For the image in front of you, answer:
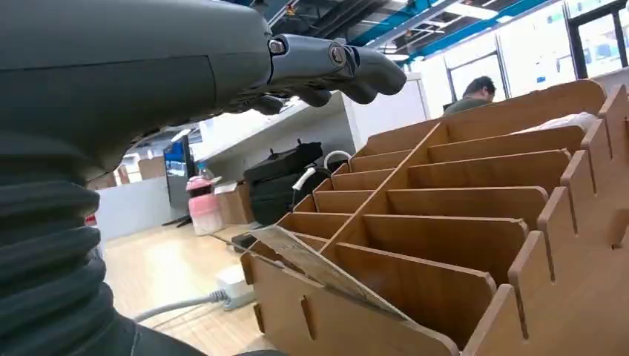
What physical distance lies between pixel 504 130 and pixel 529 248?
123 millimetres

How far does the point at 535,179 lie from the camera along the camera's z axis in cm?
15.4

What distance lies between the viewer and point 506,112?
20.7 cm

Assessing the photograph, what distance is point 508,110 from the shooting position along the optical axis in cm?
20.6

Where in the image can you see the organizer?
(474, 215)

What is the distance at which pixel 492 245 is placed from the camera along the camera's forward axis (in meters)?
0.134

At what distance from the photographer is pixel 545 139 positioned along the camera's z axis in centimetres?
16.3

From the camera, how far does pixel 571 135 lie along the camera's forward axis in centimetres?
15.4

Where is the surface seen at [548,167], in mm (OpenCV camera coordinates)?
(108, -6, 147)

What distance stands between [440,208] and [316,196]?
13.0cm

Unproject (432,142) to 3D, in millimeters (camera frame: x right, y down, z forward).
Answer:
(86, -27, 231)

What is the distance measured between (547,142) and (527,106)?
0.145ft

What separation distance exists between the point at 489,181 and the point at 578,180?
4.4 cm

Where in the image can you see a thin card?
[319, 270]

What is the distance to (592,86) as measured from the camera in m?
0.169

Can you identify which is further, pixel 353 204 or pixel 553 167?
pixel 353 204

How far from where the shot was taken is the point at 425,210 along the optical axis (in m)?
0.184
